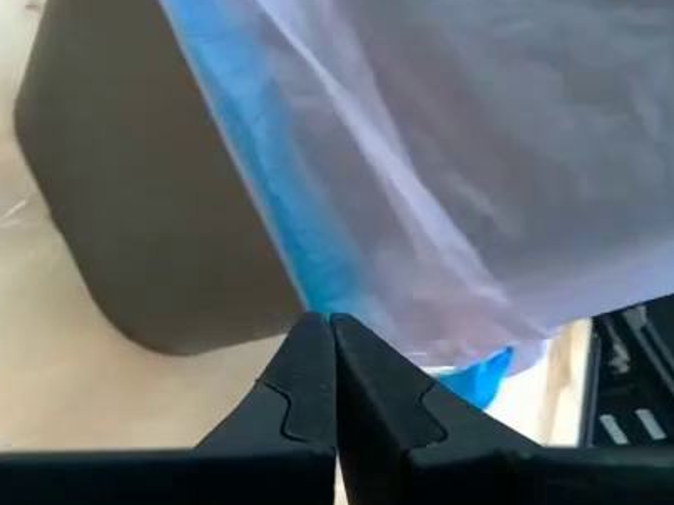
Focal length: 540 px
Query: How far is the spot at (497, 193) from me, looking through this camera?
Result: 122 mm
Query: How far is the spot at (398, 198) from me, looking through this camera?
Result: 120 mm
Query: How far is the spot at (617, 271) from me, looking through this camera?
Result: 120 mm
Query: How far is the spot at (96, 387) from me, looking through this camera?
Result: 207 mm
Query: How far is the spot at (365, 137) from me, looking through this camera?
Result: 119 mm
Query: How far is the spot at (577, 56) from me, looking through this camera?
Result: 111 mm
